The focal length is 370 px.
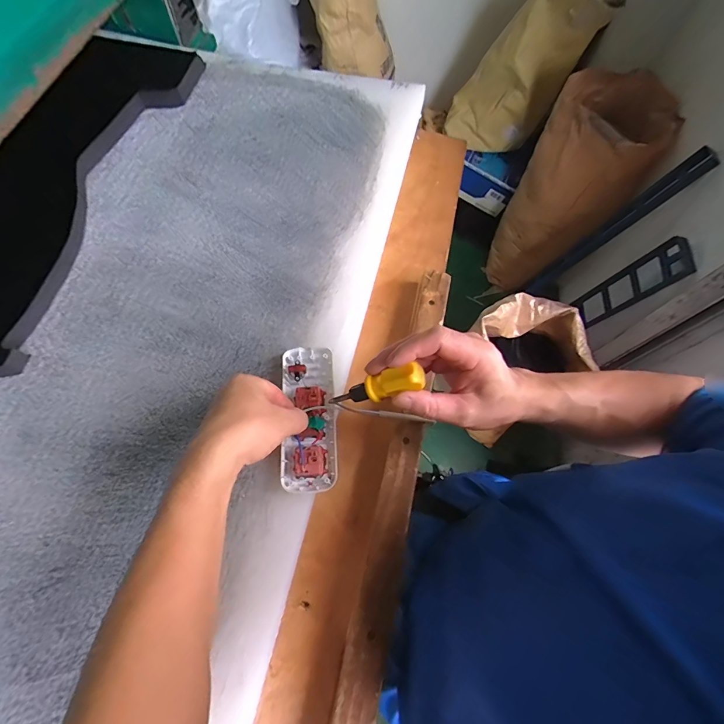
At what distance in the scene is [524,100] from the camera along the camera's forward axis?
4.501 feet

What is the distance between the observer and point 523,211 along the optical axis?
1481 mm

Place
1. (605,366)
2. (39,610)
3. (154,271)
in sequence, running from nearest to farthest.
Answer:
(39,610), (154,271), (605,366)

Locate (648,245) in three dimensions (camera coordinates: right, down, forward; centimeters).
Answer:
(93.7, -38.0, 119.8)

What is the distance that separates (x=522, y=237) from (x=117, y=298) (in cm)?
153.3

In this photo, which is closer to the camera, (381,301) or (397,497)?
(397,497)

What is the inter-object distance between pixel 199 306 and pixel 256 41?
1.300 m

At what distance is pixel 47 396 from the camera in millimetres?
427

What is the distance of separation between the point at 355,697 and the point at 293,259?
48.4 cm

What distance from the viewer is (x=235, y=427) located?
0.934 ft

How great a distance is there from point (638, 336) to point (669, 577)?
1.103m

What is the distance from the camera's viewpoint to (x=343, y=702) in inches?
13.05

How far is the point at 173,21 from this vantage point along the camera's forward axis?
2.191 feet

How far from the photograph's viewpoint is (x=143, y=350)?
451 millimetres

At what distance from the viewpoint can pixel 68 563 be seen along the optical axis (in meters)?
0.364

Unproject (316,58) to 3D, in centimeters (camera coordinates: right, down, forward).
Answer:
(-19.2, -129.0, 156.0)

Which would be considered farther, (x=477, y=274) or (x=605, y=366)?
(x=477, y=274)

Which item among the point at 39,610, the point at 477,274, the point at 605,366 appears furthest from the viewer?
the point at 477,274

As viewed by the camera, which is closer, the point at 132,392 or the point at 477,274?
the point at 132,392

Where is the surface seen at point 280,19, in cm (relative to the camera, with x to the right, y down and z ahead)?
(-28.9, -121.3, 130.0)

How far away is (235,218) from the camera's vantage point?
1.742 feet

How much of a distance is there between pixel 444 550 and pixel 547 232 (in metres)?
1.465

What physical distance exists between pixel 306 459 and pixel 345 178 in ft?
1.371
